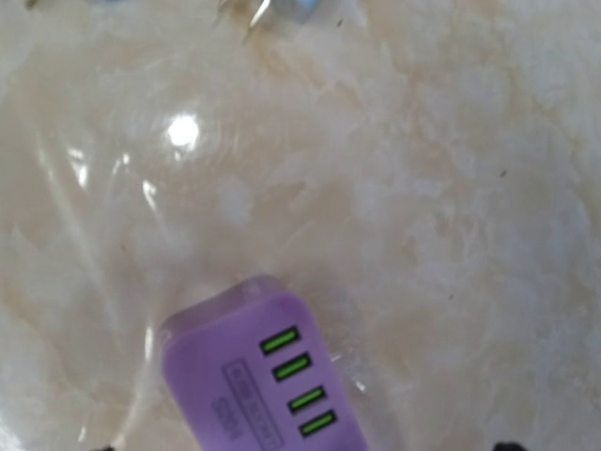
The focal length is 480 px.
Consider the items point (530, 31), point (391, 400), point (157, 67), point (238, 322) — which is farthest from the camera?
point (530, 31)

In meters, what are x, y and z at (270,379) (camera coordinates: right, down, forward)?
(-0.008, 0.047, 0.143)

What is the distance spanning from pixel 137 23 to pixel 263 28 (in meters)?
0.047

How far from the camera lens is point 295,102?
17.7 cm

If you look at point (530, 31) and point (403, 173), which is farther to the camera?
point (530, 31)

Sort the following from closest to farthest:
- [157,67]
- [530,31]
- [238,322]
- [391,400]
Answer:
[238,322]
[157,67]
[391,400]
[530,31]

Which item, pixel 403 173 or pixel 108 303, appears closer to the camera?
pixel 108 303

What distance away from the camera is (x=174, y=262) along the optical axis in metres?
0.165

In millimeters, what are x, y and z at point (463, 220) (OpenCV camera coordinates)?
(71, -2, 198)

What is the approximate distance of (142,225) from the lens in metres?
0.162

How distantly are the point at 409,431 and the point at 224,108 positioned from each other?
151mm

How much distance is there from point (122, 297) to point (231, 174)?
58mm

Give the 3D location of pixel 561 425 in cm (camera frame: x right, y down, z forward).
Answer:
(13.7, 10.3, 21.7)

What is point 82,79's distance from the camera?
15.5 cm

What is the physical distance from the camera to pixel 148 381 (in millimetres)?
162

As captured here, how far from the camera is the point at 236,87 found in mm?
171

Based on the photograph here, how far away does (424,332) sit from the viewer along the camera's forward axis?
19.3 cm

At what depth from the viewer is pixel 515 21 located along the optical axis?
207mm

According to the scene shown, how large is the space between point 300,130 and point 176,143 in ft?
0.151

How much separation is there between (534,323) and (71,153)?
21.0 centimetres

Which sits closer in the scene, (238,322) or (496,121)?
(238,322)

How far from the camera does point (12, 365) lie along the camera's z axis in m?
0.149

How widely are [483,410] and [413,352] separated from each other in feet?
0.163
